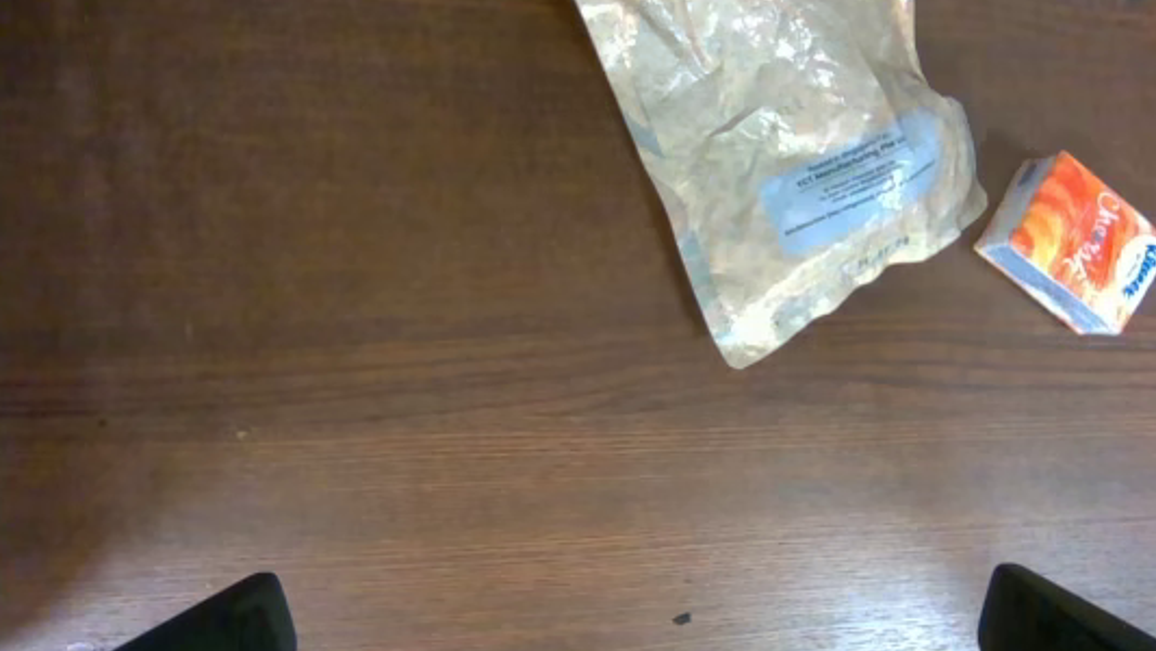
Query: Numbering them 1 and 2 from the left in this photo, which gets number 1, the small orange packet located at column 1070, row 241 or the pale pouch?
Result: the pale pouch
Query: Which side should I shove the pale pouch from, right or left, so it slides out of the frame across the more distant side edge?
Result: right
Query: In pixel coordinates with the origin at the top-left and y increasing downward, which has the smaller y value: the small orange packet located at column 1070, row 241 or the pale pouch?
Result: the pale pouch
